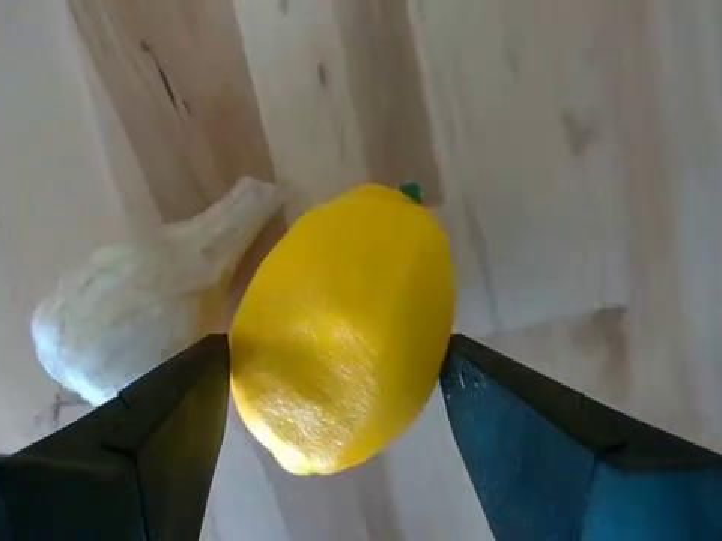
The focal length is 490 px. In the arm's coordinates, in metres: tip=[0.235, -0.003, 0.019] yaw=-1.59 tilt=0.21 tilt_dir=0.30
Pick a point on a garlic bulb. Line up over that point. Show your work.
Garlic bulb: at (134, 307)
Going straight down, the gripper lands at: (341, 359)
Gap right in the picture ≈ -0.046 m
Gap up in the picture ≈ 0.012 m
Picture right, in the arm's axes = (cos(yaw), sin(yaw)) = (cos(-1.59), sin(-1.59)) = (-0.019, -1.000)
Picture up, in the arm's axes = (-sin(yaw), cos(yaw)) = (1.000, -0.019)
Move = gap right × picture right + gap up × picture up = -0.046 × (-0.019, -1.000) + 0.012 × (1.000, -0.019) = (0.013, 0.046) m
Target = tip + move = (0.235, -0.003) + (0.013, 0.046) = (0.248, 0.043) m
Length of the move = √(0.013² + 0.046²) = 0.048 m
Lined up to begin with (within 0.02 m)? 0.048 ≥ 0.02, so no
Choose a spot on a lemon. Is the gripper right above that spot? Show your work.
Lemon: at (345, 313)
Going straight down, the gripper lands at: (341, 359)
Gap right in the picture ≈ 0.001 m
Gap up in the picture ≈ 0.015 m
Picture right, in the arm's axes = (cos(yaw), sin(yaw)) = (cos(-1.59), sin(-1.59)) = (-0.019, -1.000)
Picture up, in the arm's axes = (-sin(yaw), cos(yaw)) = (1.000, -0.019)
Move = gap right × picture right + gap up × picture up = 0.001 × (-0.019, -1.000) + 0.015 × (1.000, -0.019) = (0.015, -0.001) m
Target = tip + move = (0.235, -0.003) + (0.015, -0.001) = (0.250, -0.004) m
Length of the move = √(0.015² + (-0.001)²) = 0.015 m
Lined up (within 0.02 m)? 0.015 < 0.02, so yes
